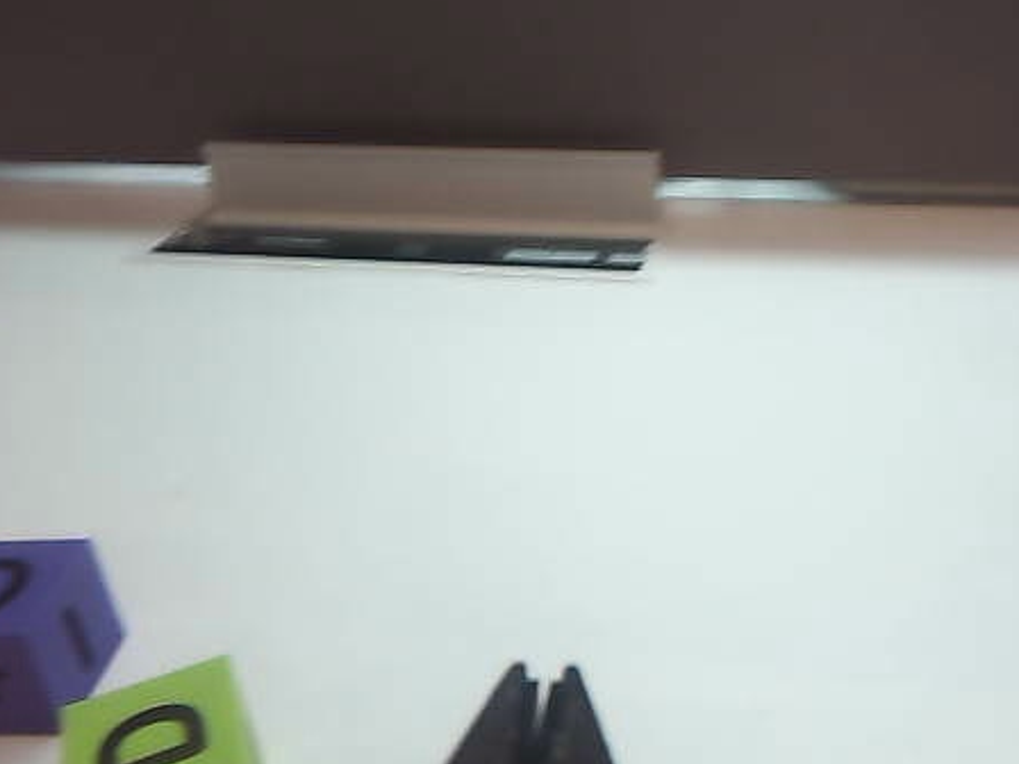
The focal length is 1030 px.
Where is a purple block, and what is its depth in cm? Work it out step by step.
Pixel: (3, 630)
Endpoints: (13, 542), (13, 735)
Size in the image = 735 - 542 = 193 px
Actual size ≈ 6.9 cm
Depth = focal length × actual size / size in the image = 1030 × 6.9 / 193 = 36.8 cm
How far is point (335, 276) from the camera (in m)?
0.723
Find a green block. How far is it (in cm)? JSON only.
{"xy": [160, 762], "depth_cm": 30.7}
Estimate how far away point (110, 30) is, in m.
0.829
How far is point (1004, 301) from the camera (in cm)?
64.9
